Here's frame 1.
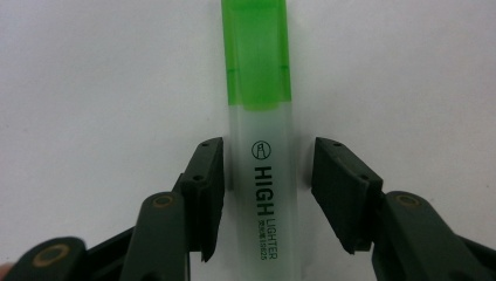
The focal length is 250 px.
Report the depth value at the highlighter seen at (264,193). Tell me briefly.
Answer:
8.8cm.
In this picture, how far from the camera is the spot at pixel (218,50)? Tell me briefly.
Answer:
10.9cm.
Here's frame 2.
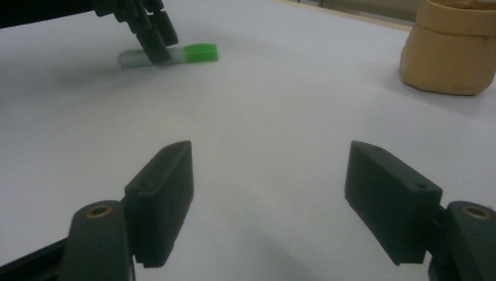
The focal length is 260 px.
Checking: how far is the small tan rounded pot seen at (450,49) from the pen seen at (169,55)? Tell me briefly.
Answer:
About 28.5cm.
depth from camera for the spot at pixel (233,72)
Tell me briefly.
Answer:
Somewhere near 29.8cm.
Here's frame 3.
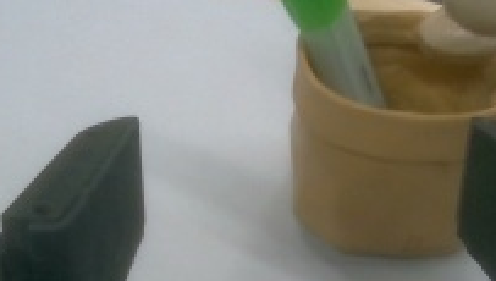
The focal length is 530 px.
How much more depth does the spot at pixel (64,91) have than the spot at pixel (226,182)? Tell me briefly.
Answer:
Approximately 4.0cm.
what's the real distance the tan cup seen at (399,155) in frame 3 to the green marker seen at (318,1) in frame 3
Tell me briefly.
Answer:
approx 5.7cm
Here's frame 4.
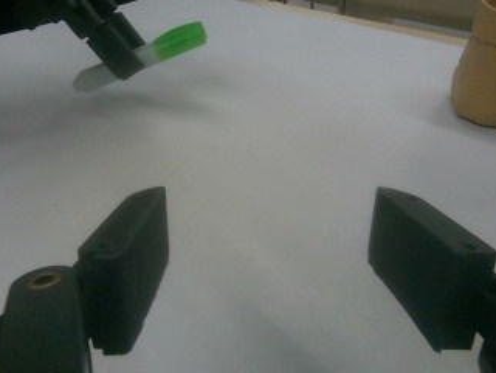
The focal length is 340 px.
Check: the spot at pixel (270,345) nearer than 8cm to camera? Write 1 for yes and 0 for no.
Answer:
0
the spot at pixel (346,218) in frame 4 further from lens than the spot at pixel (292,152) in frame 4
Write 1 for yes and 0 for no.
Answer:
0
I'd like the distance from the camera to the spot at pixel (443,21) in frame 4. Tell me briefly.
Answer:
Roughly 142.5cm from the viewpoint.
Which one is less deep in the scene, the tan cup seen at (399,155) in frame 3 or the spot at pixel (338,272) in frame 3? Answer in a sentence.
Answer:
It's the tan cup seen at (399,155) in frame 3.
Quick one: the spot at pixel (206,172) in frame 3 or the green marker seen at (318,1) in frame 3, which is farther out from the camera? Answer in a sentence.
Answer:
That would be the spot at pixel (206,172) in frame 3.
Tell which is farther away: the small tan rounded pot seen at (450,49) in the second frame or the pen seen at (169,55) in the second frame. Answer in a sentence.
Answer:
The pen is further.
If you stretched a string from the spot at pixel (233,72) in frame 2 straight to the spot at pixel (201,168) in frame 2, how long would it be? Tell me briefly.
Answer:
Approximately 14.7cm.
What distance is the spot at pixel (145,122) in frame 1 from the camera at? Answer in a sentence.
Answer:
The camera is 11.2cm from the spot at pixel (145,122) in frame 1.
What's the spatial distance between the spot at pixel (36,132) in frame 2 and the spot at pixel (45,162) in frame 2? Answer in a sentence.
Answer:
My estimate is 4.6cm.
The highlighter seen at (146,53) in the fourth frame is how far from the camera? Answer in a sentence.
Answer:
The depth is 26.7cm.
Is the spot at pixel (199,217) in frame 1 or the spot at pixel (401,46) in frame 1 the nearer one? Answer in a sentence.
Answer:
I'd say the spot at pixel (199,217) in frame 1.
